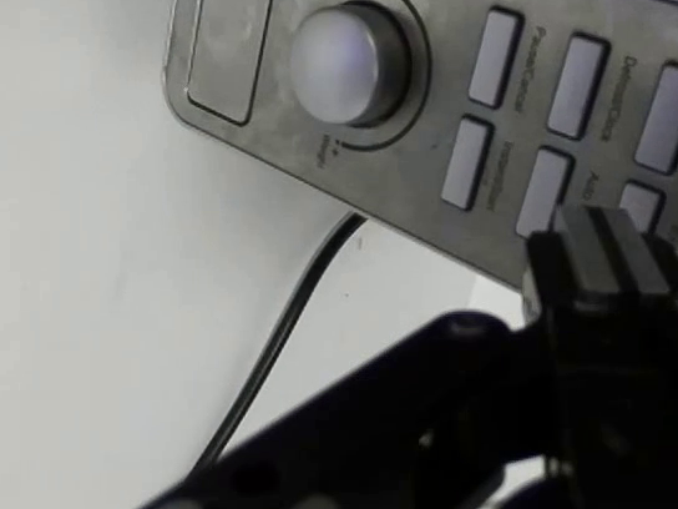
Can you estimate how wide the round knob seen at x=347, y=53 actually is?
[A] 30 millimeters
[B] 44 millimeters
A
